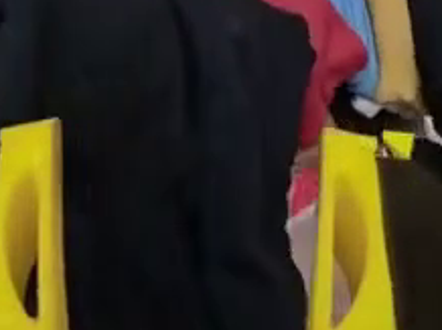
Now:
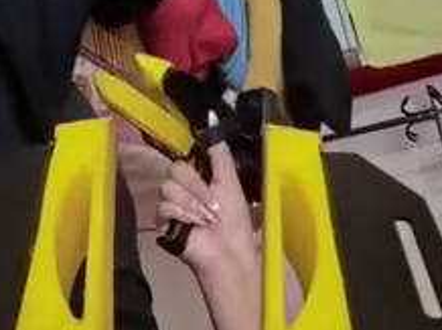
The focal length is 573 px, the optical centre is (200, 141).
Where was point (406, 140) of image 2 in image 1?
out of view
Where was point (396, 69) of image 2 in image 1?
out of view
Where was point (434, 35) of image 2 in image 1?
out of view
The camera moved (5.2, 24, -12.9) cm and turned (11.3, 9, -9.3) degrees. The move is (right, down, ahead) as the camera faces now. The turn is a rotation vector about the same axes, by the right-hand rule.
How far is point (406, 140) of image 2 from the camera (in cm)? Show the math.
In image 1: out of view, so can't triangulate
Depth ≈ 275.9 cm
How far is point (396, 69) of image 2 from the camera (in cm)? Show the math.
In image 1: out of view, so can't triangulate
Depth ≈ 266.4 cm
